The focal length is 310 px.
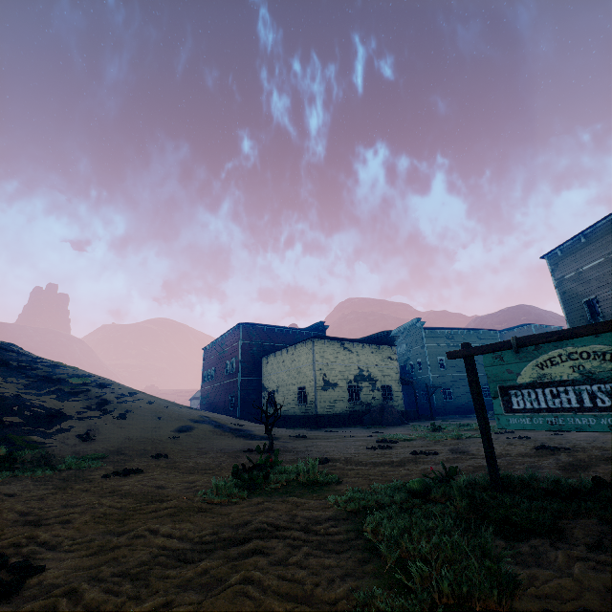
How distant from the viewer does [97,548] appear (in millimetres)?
3293

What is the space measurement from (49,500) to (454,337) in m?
44.6

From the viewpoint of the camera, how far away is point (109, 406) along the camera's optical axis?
1593 cm

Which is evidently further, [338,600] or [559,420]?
[559,420]

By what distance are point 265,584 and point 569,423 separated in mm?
4071

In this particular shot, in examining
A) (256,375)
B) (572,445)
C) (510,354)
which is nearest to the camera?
(510,354)

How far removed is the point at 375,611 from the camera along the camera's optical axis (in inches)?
81.6

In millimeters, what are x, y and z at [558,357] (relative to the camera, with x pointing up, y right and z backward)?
(-690, 3410, -4125)

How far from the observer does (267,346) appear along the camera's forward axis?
36.1m

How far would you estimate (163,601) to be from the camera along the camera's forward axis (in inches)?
89.8

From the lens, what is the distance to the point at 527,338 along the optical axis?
4.46 meters

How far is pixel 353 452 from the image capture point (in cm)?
948

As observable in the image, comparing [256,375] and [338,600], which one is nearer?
[338,600]

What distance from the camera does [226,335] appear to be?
39.2 m

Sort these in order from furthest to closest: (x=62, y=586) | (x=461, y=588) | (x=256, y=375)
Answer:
(x=256, y=375)
(x=62, y=586)
(x=461, y=588)

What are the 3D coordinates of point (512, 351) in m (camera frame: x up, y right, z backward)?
(-0.69, 3.11, -4.62)

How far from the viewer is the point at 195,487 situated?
594cm

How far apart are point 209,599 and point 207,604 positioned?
6 cm

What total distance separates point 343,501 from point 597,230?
23.0m

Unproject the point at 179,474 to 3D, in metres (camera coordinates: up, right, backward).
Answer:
(-3.94, -2.96, -7.15)

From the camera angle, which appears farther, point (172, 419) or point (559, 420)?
point (172, 419)

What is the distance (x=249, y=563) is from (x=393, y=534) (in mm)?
1404

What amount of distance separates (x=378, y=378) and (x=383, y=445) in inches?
729
